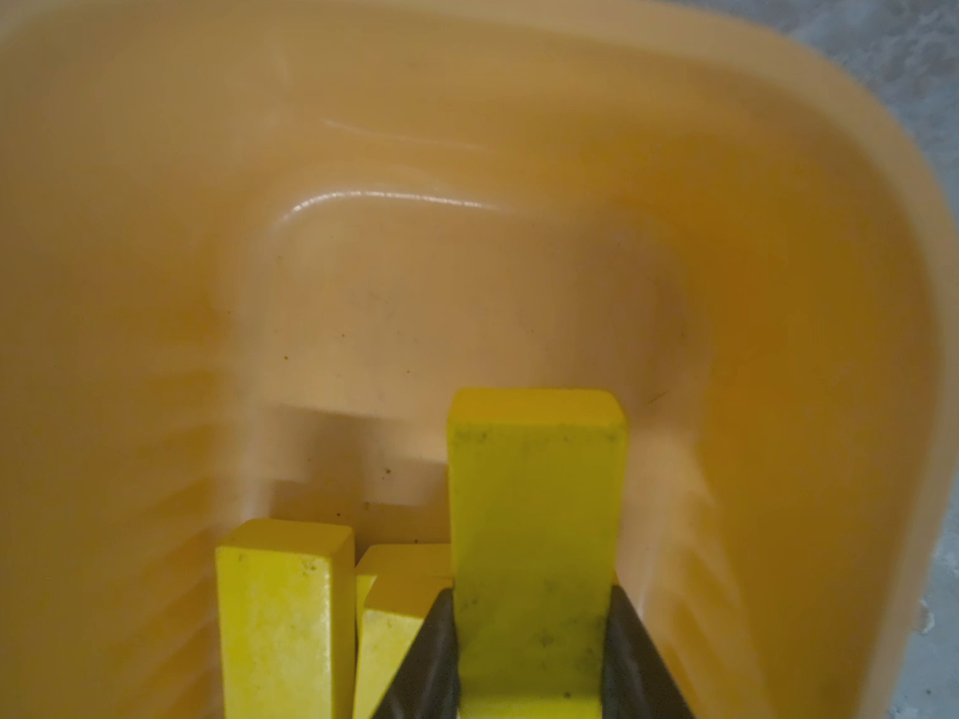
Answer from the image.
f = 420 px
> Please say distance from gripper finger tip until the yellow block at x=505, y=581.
About 0.9 inches straight-line.
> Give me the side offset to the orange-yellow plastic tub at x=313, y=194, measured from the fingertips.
2.4 inches left.
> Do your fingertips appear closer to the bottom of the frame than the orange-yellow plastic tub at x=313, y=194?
Yes.
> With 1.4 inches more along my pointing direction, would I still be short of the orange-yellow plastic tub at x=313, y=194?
Yes
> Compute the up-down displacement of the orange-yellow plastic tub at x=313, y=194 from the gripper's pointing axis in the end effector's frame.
Offset is 2.9 inches up.
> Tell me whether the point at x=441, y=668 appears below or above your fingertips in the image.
In the image, the point at x=441, y=668 is below the fingertips.
